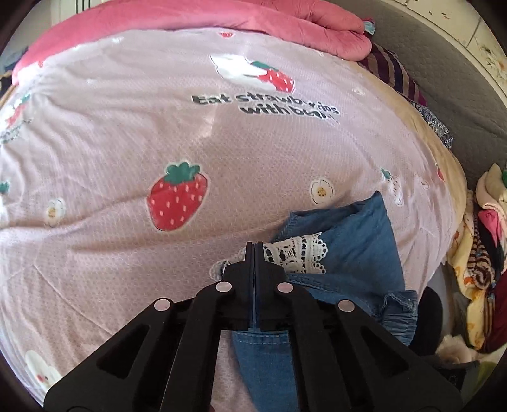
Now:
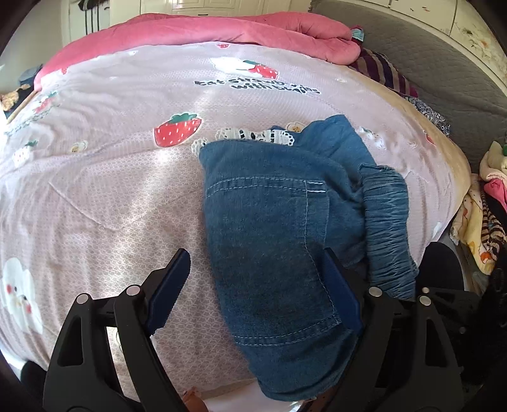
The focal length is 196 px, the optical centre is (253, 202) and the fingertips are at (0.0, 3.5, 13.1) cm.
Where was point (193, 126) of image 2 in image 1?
[197, 193]
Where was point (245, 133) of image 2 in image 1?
[272, 251]
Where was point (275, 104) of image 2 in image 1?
[295, 145]
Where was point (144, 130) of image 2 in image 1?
[133, 193]
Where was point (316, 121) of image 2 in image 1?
[352, 212]
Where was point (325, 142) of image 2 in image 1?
[357, 243]
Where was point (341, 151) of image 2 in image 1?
[370, 250]
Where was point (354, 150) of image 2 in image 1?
[383, 249]
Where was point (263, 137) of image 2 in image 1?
[293, 256]
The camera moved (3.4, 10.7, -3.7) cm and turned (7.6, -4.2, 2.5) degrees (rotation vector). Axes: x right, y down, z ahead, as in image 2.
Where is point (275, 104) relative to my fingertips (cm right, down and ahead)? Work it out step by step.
In image 1: (295, 145)
Lens distortion: too large to triangulate
Depth by eye ≈ 27.5 cm
Right of the camera ≈ 3.4 cm
Down from the camera ≈ -15.2 cm
From the fingertips = (right, down, depth) - fingertips = (3.4, -15.2, 27.5) - (0.0, 3.5, 13.1) = (3.4, -18.7, 14.4) cm
Between the fingers? no
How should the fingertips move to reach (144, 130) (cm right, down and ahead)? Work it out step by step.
In image 1: (133, 193)
Lens distortion: too large to triangulate
Depth by eye ≈ 20.2 cm
Right of the camera ≈ -13.4 cm
Down from the camera ≈ -8.8 cm
From the fingertips = (right, down, depth) - fingertips = (-13.4, -8.8, 20.2) - (0.0, 3.5, 13.1) = (-13.4, -12.3, 7.1) cm
Between the fingers? no
